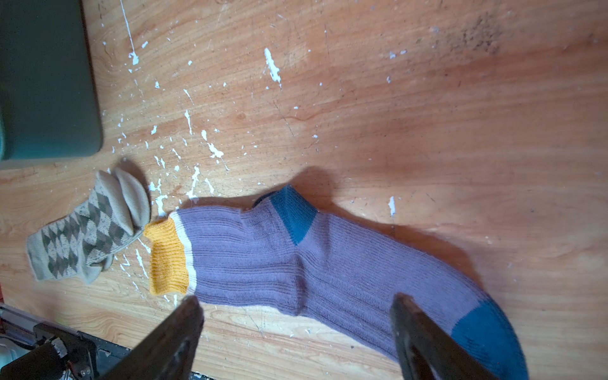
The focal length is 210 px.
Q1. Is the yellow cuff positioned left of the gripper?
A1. Yes.

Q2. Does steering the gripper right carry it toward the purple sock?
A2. No.

